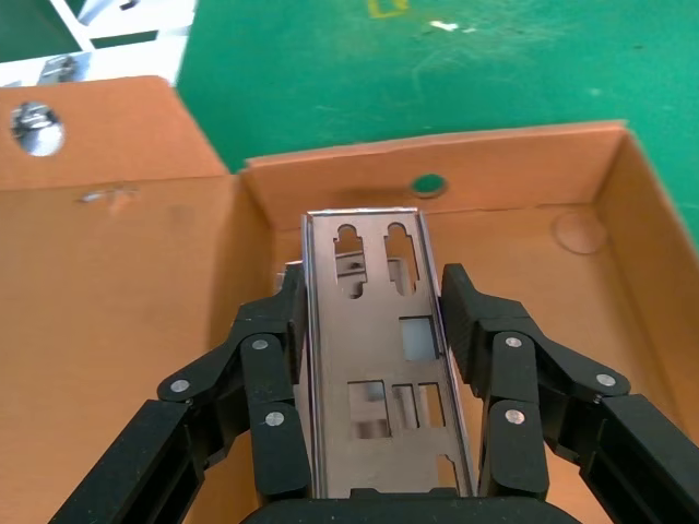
What's nearer the camera in this picture, the point at (168, 167) or the point at (525, 368)?

the point at (525, 368)

What distance separates the point at (525, 368) from the point at (184, 382) (centimetres)? Write numbers in words.

eight centimetres

What is the depth value of the point at (101, 334) (centimetres)? Write numbers in words.

eighteen centimetres

For this photo, is the point at (164, 420) or the point at (632, 313) closer to the camera?

the point at (164, 420)

How distant is the point at (187, 403) from the point at (168, 167) (centimetres)? Write numbers in words.

fifteen centimetres

From this vantage point, how far off is the point at (187, 403) (centimetres)? Write numbers in words.

ten centimetres

Find the depth of the point at (184, 382). Give it in centimetres. Write numbers in words.

eleven centimetres

Measure how far the point at (632, 313) and the point at (164, 420) are from each other. Give it in centimetres. Write numbers in words.

twenty centimetres

